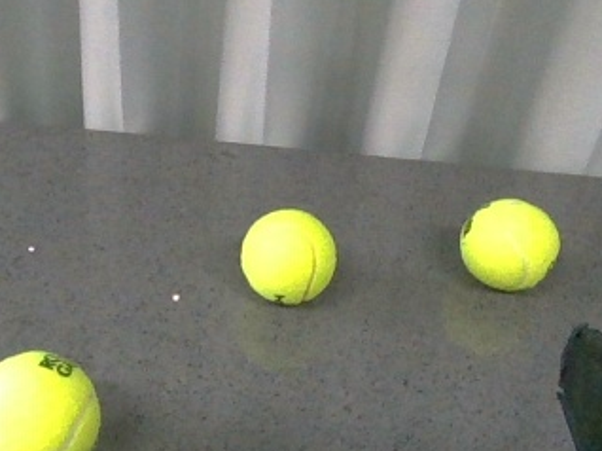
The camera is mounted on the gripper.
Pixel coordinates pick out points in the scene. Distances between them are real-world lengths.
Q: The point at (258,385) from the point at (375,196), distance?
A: ~275mm
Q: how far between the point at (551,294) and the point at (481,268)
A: ~65mm
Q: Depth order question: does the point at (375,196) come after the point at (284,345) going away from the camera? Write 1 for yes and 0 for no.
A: 1
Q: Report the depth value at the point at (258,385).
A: ~476mm
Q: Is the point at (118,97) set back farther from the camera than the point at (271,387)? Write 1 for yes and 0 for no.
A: 1
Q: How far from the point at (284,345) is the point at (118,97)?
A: ~330mm
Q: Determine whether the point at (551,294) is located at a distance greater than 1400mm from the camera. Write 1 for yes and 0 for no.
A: 0
